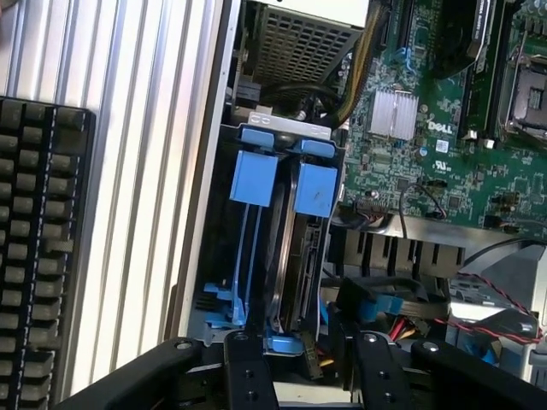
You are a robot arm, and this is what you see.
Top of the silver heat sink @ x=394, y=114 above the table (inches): 1.5
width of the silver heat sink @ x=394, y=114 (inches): 1.7
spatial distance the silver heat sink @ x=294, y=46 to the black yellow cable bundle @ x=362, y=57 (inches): 2.7
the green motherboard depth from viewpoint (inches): 13.7
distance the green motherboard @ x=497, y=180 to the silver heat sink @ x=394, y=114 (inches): 5.4
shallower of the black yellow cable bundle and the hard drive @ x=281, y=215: hard drive
